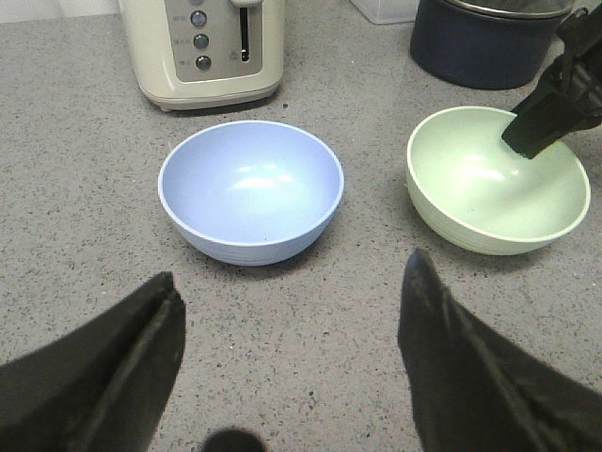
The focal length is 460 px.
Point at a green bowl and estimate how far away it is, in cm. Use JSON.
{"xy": [490, 200], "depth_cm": 39.7}
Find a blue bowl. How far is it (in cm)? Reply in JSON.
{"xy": [251, 188], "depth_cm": 39.2}
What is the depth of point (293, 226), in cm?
36.9
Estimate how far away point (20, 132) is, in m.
0.45
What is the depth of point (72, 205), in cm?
38.3
